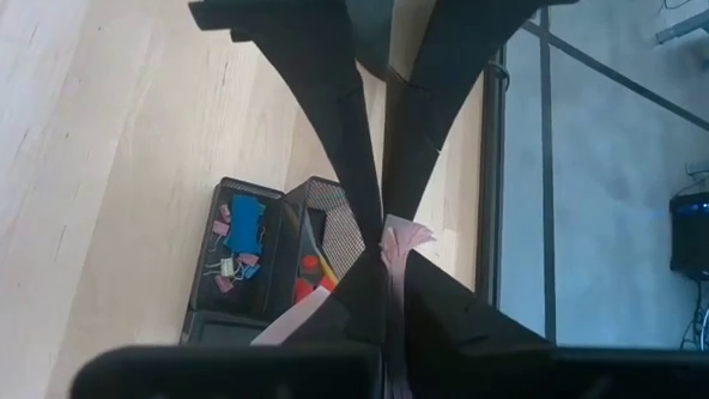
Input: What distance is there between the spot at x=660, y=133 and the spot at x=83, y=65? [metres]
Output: 2.855 meters
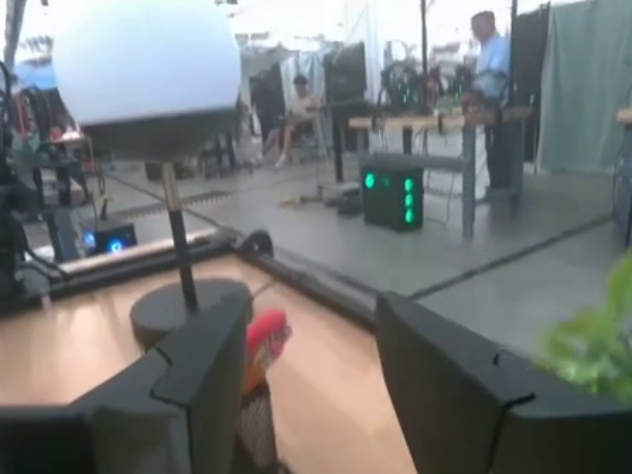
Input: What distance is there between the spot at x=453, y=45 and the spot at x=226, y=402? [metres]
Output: 4.269 meters
